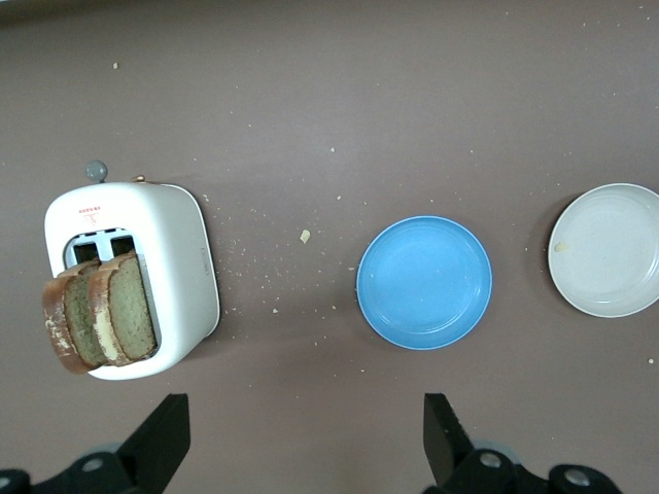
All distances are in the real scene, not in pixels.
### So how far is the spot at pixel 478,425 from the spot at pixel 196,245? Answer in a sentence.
Between the spot at pixel 478,425 and the spot at pixel 196,245, the distance is 512 millimeters.

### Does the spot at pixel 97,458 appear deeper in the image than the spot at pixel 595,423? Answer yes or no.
No

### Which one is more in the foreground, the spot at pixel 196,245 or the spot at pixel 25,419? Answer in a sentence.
Looking at the spot at pixel 196,245 and the spot at pixel 25,419, what sits nearer the lens is the spot at pixel 196,245.

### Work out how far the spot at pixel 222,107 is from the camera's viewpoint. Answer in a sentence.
The z-distance from the camera to the spot at pixel 222,107 is 571 millimeters.

